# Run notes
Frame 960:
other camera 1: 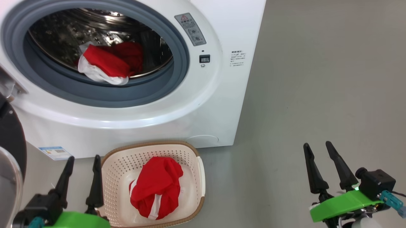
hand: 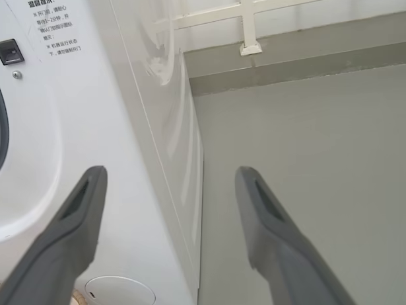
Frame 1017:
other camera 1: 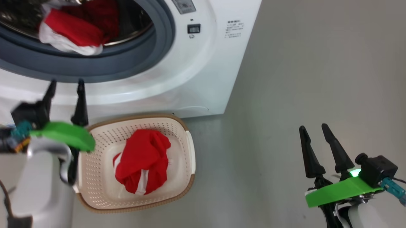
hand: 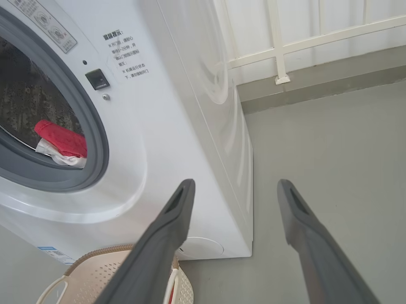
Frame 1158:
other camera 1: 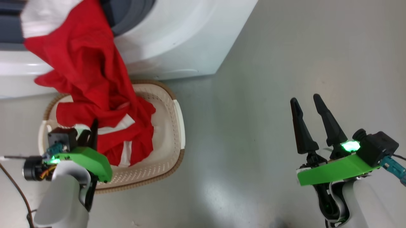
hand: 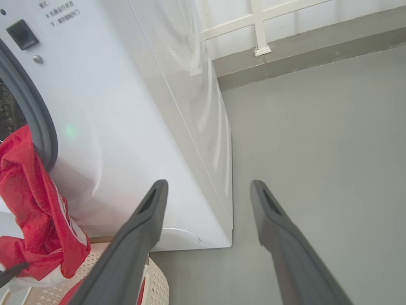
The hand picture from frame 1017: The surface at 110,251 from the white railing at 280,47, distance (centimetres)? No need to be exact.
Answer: 109
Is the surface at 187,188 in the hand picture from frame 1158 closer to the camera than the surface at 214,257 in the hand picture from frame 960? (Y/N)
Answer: Y.
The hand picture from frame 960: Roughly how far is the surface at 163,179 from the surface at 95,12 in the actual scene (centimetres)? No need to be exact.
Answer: 21
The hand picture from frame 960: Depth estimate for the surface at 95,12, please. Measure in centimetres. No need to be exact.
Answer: 24
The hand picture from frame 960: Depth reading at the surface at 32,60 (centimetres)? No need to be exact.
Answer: 28
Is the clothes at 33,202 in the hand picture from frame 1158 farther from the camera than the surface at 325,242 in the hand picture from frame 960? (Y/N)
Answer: N.
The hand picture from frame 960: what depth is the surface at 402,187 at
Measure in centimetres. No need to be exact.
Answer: 67
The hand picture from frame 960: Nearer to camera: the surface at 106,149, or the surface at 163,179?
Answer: surface at 106,149
